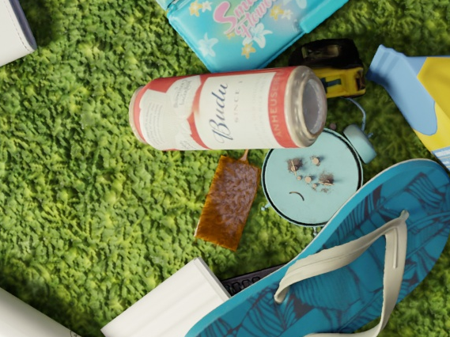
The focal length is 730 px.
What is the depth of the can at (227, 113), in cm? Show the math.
Edges: (129, 119), (326, 104)
Real span ≈ 17.1 cm
Apparent span = √((326 - 129)² + (119 - 104)²) = 198 px
Depth = focal length × real span / apparent span = 730 × 17.1 / 198 = 63.0 cm
